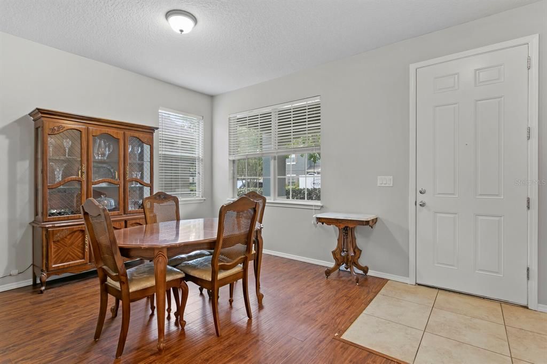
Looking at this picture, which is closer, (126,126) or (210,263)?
(210,263)

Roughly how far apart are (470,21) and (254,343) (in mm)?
3590

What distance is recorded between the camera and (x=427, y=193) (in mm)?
3137

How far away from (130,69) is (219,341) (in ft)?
12.3

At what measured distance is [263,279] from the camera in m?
3.38

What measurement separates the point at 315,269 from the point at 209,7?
3174 mm

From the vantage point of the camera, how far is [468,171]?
9.46 ft

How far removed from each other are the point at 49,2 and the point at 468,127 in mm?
4110

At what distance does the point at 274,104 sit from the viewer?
175 inches

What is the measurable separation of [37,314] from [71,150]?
171 cm

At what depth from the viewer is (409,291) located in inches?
119

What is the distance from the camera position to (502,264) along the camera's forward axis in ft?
8.91

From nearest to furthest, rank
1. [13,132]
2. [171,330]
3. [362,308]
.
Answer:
1. [171,330]
2. [362,308]
3. [13,132]

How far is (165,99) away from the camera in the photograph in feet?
15.1

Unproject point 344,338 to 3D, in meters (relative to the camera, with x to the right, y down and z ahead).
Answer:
(0.52, 1.15, 2.11)

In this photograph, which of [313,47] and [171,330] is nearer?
[171,330]

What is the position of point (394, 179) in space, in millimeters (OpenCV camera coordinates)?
(1420, -34, 3355)

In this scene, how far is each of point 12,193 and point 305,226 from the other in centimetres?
352

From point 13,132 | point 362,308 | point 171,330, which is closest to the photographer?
point 171,330

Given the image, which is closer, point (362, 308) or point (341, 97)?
point (362, 308)

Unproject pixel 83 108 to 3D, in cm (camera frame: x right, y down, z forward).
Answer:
(-245, -95, 367)

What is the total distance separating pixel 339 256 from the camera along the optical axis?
3.39 meters

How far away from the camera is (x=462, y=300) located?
9.09 ft
